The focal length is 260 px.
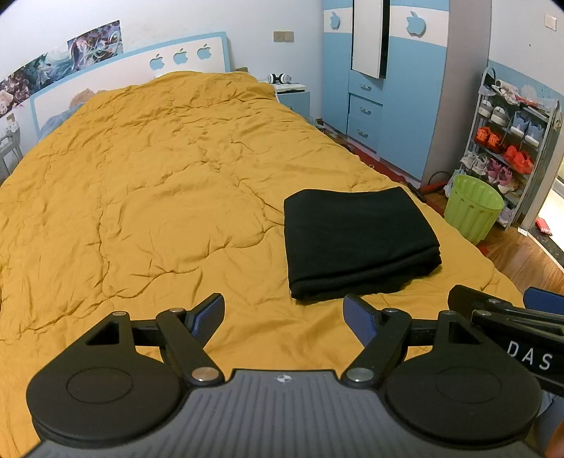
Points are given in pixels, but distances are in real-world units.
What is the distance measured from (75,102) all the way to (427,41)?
2.373m

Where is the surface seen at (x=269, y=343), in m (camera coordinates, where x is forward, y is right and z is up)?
(0.312, -0.019, -0.133)

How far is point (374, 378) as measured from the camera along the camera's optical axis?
6.1 centimetres

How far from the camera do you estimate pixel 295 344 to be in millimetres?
310

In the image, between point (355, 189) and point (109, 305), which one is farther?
point (355, 189)

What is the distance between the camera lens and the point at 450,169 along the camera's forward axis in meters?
1.659

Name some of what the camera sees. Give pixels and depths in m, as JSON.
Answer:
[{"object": "mustard-yellow quilt", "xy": [148, 197], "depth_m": 0.575}, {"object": "black pants", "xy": [360, 243], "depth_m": 0.396}]

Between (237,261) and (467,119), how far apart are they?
1.864m

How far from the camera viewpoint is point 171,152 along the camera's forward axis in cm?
78.6

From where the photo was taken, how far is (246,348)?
1.009 feet

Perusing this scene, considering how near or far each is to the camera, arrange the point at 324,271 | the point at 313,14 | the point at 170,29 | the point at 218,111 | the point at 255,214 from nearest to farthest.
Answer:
1. the point at 324,271
2. the point at 255,214
3. the point at 218,111
4. the point at 170,29
5. the point at 313,14

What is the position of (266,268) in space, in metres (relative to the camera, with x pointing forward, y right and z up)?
(0.420, -0.029, -0.050)

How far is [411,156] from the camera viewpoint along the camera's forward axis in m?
1.623

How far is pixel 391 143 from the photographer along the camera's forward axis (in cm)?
173.2

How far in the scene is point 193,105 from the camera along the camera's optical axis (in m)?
1.217

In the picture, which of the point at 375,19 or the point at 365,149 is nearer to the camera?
the point at 375,19

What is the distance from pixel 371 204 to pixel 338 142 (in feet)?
6.197

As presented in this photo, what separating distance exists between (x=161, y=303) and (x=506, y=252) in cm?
180.0
